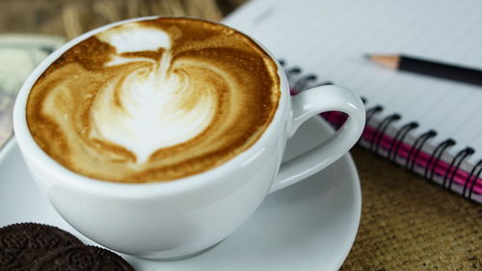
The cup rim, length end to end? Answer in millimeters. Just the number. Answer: 89
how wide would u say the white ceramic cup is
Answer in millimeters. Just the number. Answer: 105
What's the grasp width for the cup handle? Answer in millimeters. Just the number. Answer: 26
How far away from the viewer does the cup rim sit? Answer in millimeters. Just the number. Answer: 268
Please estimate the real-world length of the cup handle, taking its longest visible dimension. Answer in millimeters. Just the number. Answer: 48
